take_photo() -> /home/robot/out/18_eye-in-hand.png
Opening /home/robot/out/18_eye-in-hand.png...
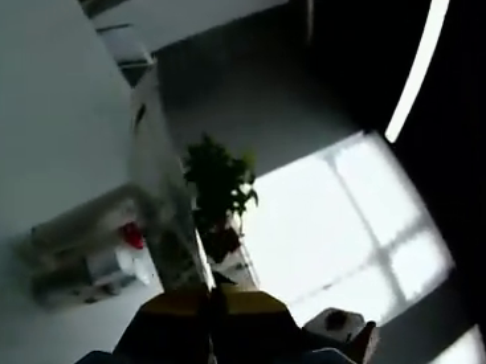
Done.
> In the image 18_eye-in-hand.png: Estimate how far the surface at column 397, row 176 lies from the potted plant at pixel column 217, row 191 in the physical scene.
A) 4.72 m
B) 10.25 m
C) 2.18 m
C
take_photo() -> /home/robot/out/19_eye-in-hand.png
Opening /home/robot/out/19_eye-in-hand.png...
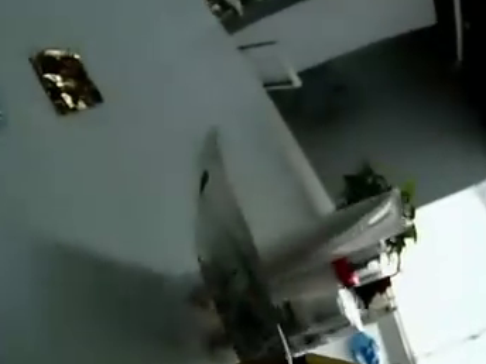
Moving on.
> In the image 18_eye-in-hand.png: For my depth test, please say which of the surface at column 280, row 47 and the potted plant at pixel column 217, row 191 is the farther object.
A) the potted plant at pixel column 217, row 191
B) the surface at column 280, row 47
B
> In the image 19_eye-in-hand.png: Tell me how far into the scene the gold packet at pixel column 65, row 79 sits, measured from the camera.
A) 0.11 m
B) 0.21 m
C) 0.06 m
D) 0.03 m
B
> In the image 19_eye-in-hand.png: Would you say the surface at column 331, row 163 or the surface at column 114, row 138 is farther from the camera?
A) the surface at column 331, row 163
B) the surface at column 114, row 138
A
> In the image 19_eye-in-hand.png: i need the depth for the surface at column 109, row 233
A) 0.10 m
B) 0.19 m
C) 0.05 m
B
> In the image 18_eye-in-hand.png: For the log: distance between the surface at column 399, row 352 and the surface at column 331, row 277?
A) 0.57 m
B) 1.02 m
B
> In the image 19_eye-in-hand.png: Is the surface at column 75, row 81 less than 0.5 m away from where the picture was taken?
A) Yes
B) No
A
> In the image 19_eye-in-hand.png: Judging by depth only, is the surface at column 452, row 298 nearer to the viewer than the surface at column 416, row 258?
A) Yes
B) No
A
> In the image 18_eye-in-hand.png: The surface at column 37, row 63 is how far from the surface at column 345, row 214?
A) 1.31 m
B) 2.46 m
B
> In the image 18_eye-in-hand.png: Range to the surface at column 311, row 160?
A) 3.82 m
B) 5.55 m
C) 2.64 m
C
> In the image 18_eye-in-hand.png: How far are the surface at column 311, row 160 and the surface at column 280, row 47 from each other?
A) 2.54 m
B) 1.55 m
B
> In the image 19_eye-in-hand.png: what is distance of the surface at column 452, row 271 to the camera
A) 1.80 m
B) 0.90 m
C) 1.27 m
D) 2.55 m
A
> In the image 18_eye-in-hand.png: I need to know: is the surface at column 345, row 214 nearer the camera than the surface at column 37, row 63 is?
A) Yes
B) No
B
